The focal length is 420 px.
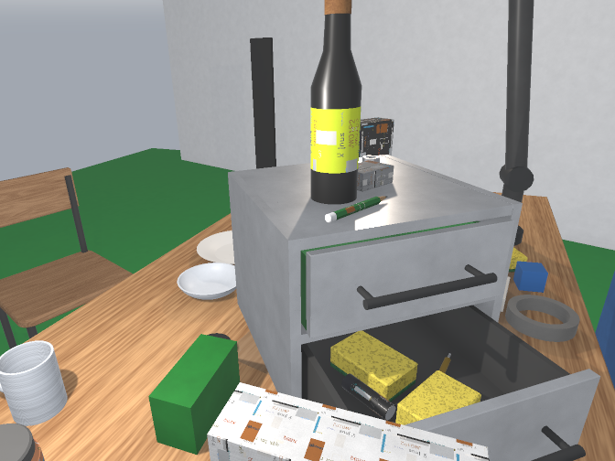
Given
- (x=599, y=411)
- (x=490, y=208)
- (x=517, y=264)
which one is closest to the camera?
(x=490, y=208)

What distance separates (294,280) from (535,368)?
0.302 metres

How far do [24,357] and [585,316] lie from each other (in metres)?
0.873

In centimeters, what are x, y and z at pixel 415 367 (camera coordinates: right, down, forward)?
(13.7, 17.7, 55.7)

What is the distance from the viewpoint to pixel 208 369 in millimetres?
507

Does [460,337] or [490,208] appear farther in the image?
[460,337]

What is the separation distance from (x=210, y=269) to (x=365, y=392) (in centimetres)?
44.6

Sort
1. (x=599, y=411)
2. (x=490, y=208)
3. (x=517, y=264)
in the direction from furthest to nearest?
1. (x=517, y=264)
2. (x=599, y=411)
3. (x=490, y=208)

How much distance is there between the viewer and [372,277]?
46.9 centimetres

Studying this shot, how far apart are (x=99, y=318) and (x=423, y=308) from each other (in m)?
0.554

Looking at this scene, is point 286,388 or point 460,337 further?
point 460,337

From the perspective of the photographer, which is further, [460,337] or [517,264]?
[517,264]

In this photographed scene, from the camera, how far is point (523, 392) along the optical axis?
42.4 centimetres

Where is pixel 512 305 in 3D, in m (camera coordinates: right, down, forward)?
(0.341, 0.125, 0.739)

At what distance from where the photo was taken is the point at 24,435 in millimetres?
378

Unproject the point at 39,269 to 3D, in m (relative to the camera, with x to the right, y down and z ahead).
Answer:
(-1.134, 0.165, 1.685)

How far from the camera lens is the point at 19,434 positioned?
379 millimetres

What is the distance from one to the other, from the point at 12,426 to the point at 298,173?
0.485 metres

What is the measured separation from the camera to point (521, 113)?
0.915 metres

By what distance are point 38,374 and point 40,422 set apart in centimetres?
7.0

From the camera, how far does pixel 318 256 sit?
432mm

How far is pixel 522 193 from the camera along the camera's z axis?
3.219 ft

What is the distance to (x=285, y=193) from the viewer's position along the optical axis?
573 mm
